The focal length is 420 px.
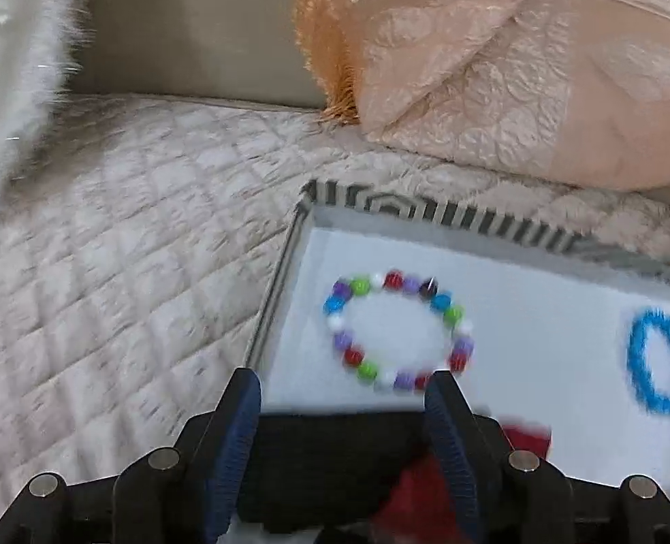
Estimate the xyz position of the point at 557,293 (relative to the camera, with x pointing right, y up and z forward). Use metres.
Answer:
(0.128, -0.012, 0.218)

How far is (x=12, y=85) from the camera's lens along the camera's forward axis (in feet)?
0.616

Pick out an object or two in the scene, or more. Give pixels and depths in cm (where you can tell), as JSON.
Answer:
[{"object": "peach fringed throw", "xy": [585, 7], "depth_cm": 18.3}, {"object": "striped-rim tray", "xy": [449, 215], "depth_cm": 21.3}, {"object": "multicoloured bead bracelet", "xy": [399, 332]}]

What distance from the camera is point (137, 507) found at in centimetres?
6.0

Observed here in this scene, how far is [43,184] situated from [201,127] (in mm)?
135

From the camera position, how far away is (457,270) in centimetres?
22.3

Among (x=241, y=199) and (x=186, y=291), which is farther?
(x=241, y=199)

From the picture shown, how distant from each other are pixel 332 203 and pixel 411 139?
0.098 metres

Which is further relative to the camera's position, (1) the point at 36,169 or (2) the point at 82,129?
(2) the point at 82,129

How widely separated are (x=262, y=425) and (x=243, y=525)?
5.2cm

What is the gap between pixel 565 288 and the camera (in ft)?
0.720

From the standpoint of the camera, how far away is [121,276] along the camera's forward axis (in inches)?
8.92

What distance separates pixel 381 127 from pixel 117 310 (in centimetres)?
20.8

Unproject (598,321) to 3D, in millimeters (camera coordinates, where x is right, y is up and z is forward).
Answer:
(154, -28, 209)

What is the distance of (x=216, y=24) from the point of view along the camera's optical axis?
28.4 centimetres

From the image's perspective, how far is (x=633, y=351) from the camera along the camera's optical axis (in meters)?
0.195

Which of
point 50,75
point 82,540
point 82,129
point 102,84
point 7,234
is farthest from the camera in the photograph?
point 102,84

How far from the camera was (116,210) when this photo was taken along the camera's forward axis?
25.3cm
